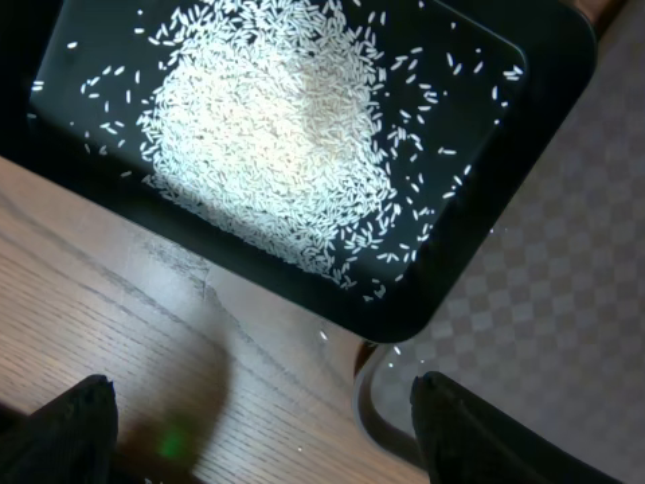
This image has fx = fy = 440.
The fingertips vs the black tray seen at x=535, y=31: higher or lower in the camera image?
Lower
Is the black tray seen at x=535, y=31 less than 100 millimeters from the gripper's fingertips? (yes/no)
No
